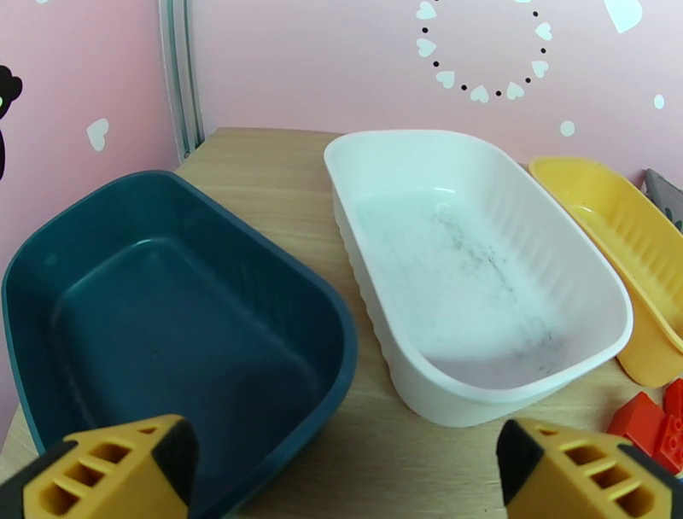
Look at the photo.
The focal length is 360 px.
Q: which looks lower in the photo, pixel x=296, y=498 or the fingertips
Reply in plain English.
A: In the photo, pixel x=296, y=498 appears lower than the fingertips.
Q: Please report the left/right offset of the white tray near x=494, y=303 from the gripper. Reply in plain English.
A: Measured sideways from the fingers, the position of the white tray near x=494, y=303 is 10.9 centimeters to the right.
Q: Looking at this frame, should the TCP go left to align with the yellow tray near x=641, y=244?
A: Nope.
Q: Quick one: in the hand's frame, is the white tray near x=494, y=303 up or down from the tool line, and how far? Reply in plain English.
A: The gripper's vertical error to the white tray near x=494, y=303, expressed in its own frame, is 5.2 centimeters down.
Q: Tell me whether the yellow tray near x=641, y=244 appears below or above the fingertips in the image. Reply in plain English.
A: In the image, the yellow tray near x=641, y=244 is above the fingertips.
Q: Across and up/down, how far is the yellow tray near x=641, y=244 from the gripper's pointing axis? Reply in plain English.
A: To center the yellow tray near x=641, y=244 on the tool axis, the gripper moves 31.9 centimeters to the right and 2.2 centimeters down.
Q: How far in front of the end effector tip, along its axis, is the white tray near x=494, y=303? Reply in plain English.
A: Along where the gripper points, the separation between its tips and the white tray near x=494, y=303 is 14.7 centimeters.
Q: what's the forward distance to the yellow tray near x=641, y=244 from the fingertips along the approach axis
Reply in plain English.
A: Projected onto the approach axis, the distance from the fingertips to the yellow tray near x=641, y=244 comes to 19.8 centimeters.
